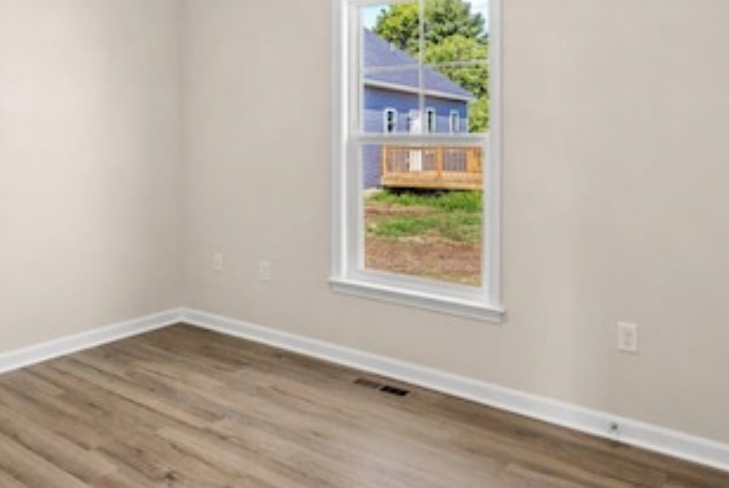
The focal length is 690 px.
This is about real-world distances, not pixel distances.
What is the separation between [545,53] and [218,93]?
6.74 ft

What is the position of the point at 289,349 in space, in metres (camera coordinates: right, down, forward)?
(-0.46, 0.60, 4.08)

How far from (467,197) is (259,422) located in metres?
1.48

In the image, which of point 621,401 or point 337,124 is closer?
point 621,401

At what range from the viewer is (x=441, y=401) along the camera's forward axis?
3424 mm

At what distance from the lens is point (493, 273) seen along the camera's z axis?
3.37m

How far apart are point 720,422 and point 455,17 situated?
204 centimetres

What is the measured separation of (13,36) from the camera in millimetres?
3338

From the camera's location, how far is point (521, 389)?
3340mm

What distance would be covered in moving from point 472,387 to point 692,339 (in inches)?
38.3

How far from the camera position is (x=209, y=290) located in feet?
14.5

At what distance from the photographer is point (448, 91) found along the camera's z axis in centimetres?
352

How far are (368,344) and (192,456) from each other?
4.23ft

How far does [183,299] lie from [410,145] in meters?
1.94

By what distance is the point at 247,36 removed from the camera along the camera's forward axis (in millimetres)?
4036

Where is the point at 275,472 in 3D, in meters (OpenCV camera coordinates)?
(-0.35, 0.84, 2.67)

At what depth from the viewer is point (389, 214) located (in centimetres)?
387

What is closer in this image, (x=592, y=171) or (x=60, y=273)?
(x=592, y=171)

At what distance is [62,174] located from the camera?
3.71 meters

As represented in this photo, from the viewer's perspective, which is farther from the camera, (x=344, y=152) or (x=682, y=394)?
(x=344, y=152)

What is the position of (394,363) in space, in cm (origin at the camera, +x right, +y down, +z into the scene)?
(12, 59, 371)
